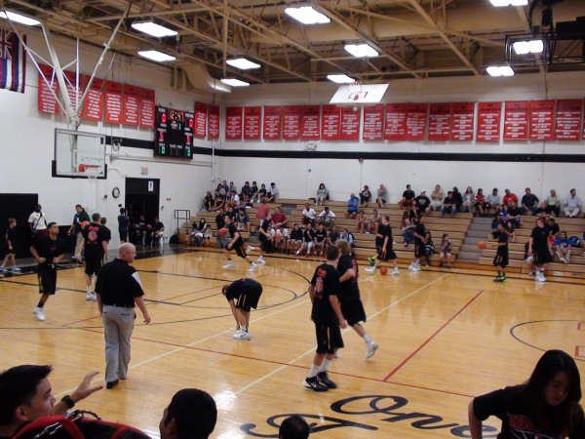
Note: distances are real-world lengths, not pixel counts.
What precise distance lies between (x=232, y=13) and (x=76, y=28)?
598 cm

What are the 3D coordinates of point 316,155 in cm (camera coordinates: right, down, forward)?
(114, -304, 2723)

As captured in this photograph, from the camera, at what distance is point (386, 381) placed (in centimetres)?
748

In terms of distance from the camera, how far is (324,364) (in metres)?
7.23

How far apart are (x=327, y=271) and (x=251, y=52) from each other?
16705 mm

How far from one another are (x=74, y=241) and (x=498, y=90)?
59.1ft

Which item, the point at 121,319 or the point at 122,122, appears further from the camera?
the point at 122,122

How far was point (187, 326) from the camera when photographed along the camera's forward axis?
10.3 m

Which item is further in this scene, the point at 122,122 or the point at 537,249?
the point at 122,122

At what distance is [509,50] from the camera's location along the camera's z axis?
14.2m

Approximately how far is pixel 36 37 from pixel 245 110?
11225 millimetres

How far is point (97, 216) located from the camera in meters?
12.0

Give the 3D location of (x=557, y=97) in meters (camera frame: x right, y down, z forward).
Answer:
(10.59, -4.90, 22.89)

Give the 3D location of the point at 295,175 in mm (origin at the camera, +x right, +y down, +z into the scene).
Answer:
(165, -2149, 27719)

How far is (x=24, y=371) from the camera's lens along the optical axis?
97.7 inches

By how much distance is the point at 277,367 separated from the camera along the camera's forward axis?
799 cm

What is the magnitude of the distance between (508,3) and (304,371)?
966 centimetres

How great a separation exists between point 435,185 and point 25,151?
16266 millimetres

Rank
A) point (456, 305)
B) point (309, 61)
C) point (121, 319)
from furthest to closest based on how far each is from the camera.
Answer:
point (309, 61) > point (456, 305) > point (121, 319)

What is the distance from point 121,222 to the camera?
21688mm

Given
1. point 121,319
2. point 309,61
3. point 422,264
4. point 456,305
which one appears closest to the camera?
point 121,319

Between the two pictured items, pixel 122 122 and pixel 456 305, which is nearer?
pixel 456 305

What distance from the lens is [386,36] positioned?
1894cm
